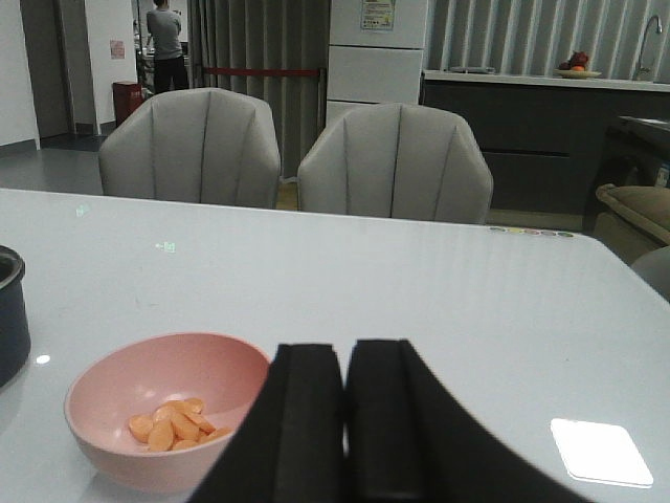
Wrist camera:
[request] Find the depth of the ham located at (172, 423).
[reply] 37.0 centimeters.
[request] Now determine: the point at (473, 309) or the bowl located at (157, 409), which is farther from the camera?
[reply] The point at (473, 309).
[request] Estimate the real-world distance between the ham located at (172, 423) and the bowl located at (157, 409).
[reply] 2.6 centimeters.
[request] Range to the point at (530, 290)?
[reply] 66.2 centimeters.
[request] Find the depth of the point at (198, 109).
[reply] 143.1 centimeters.
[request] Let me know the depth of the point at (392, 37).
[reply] 305.4 centimeters.
